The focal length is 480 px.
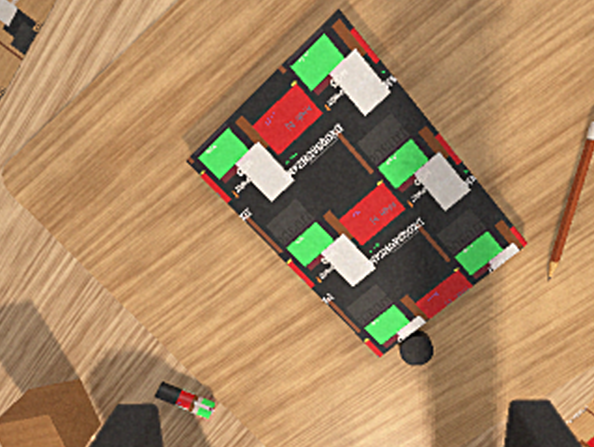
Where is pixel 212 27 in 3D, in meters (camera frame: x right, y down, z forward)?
(-0.057, -0.133, 0.346)

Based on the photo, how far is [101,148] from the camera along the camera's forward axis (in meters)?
0.375

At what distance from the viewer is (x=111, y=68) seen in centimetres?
35.9

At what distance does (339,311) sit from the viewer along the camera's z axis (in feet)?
1.261

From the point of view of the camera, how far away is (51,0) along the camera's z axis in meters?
1.050

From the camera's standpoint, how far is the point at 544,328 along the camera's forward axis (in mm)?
384

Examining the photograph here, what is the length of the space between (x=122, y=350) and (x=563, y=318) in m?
0.373

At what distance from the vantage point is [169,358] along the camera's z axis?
1.376 ft

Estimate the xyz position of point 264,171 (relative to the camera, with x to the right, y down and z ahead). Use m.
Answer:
(-0.023, -0.037, 0.359)

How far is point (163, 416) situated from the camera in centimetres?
43.6

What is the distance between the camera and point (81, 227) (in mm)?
393
